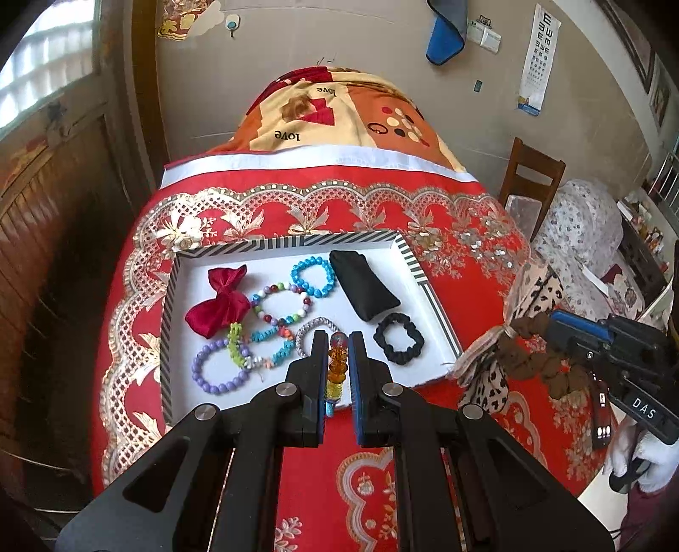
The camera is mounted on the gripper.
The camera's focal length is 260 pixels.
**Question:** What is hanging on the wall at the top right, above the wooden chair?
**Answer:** A paper calendar

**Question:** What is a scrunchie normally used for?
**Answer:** It is used to tie back hair.

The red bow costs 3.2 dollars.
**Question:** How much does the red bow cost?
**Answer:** The red bow costs 3.2 dollars.

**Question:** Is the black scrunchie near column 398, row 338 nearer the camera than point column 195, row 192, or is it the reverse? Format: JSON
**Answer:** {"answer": "black scrunchie near column 398, row 338"}

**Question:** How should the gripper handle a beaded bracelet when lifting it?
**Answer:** Grip it gently and lift it slowly so the string doesn't snap and scatter the beads.

